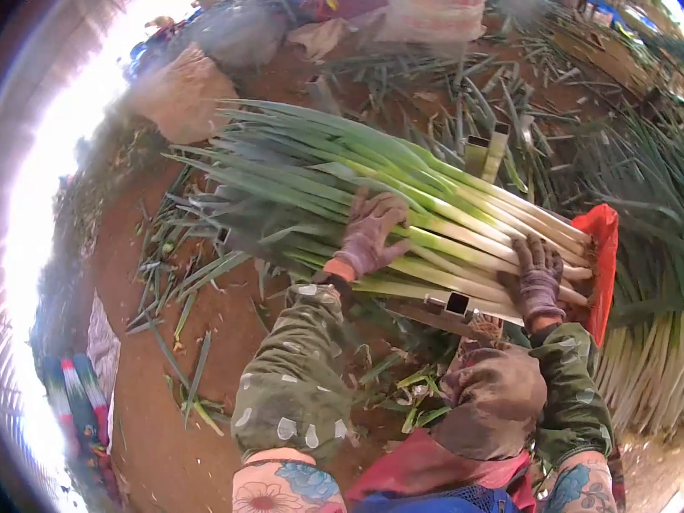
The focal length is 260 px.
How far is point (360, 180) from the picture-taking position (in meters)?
0.456

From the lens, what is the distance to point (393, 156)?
18.58 inches

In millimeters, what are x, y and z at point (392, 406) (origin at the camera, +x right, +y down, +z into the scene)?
(133, 425, 649)

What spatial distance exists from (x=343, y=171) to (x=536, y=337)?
1.454 ft

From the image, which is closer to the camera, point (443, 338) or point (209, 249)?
point (443, 338)

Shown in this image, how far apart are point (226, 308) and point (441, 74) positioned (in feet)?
4.301

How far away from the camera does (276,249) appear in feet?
1.672

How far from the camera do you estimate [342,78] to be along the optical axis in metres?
1.045

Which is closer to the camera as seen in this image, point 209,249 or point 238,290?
point 238,290

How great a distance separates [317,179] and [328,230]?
101mm

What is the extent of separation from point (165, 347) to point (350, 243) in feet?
3.719

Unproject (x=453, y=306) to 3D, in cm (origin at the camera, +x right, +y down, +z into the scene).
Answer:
(13.0, 5.9, 28.7)

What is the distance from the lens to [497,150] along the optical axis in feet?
1.154

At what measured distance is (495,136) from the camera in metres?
0.325

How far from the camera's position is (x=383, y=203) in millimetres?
430

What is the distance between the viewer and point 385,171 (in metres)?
0.468

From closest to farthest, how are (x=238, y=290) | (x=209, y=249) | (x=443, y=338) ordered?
(x=443, y=338)
(x=238, y=290)
(x=209, y=249)

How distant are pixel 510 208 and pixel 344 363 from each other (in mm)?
614

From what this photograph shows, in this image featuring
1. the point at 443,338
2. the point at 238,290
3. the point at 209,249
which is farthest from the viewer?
the point at 209,249

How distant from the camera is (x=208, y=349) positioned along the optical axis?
2.993 feet

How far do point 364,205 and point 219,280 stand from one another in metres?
0.757

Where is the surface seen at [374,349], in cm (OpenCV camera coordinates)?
(9.2, 27.0, 72.6)
